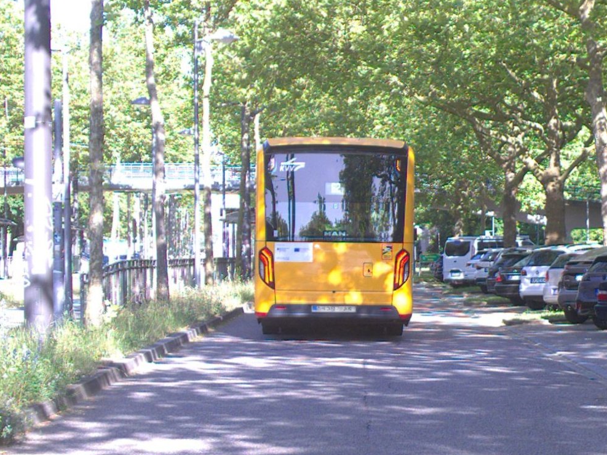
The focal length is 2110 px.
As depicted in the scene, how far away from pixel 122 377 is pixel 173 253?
2242cm

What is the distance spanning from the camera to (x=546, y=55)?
6265cm

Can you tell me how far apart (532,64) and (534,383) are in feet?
137

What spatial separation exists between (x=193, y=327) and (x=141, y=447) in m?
17.5

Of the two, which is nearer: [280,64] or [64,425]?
[64,425]

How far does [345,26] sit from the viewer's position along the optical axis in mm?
56337

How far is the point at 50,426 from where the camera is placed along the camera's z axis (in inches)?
661

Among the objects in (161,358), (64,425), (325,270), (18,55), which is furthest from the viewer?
(18,55)

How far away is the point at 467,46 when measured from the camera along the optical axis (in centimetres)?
5441

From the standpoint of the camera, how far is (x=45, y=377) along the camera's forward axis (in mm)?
18415

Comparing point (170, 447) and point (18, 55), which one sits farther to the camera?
point (18, 55)

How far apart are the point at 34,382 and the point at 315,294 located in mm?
15367

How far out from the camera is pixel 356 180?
33.0m

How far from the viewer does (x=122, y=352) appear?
80.4 ft

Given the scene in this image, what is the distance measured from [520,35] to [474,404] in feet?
124

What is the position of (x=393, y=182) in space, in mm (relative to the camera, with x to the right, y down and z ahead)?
(1410, -697, 33027)

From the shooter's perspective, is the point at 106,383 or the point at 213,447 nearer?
the point at 213,447

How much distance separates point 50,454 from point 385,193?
61.4 feet

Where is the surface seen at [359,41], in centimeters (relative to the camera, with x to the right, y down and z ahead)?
(153, -502, 5731)

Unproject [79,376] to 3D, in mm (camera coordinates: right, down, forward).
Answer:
(-1975, 1310, 18657)

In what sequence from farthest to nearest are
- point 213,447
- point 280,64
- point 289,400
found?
1. point 280,64
2. point 289,400
3. point 213,447

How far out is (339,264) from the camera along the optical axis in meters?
32.9

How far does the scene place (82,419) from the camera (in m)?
17.6
